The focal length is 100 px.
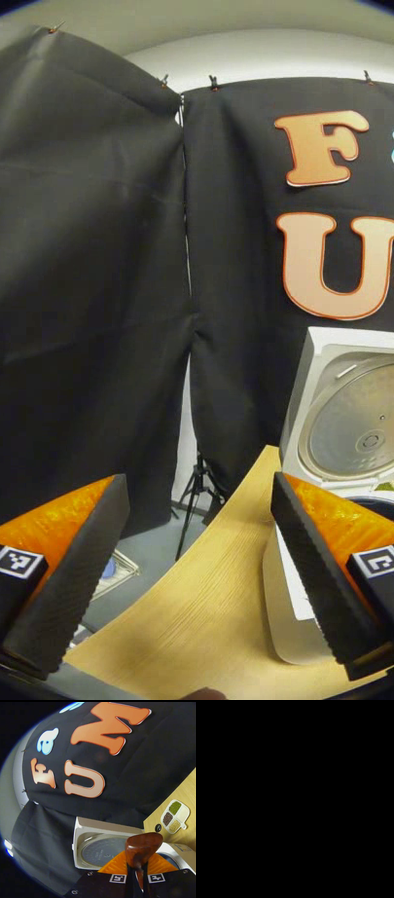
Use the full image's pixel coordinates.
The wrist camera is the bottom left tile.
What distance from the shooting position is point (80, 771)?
0.612m

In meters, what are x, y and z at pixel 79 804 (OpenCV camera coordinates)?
(-0.183, 0.050, 0.914)

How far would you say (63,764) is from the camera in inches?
23.60

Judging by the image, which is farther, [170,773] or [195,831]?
[170,773]

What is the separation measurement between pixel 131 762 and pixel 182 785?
1.080 feet

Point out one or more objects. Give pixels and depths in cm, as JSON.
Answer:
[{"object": "spoon", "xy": [142, 850], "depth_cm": 6.6}]

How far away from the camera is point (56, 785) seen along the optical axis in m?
0.773

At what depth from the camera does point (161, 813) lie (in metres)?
0.504

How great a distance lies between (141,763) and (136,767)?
0.129 feet

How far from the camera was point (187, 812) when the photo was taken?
11.12 inches

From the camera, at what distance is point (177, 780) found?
0.457 meters

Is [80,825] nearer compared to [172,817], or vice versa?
[80,825]

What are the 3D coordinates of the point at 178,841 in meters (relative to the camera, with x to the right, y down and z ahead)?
(0.347, 0.220, 0.281)

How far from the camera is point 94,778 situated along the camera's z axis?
2.088 ft

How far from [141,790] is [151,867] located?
0.633m

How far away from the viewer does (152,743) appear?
1.183 feet

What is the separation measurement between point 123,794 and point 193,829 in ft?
1.768

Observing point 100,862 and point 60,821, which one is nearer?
point 100,862
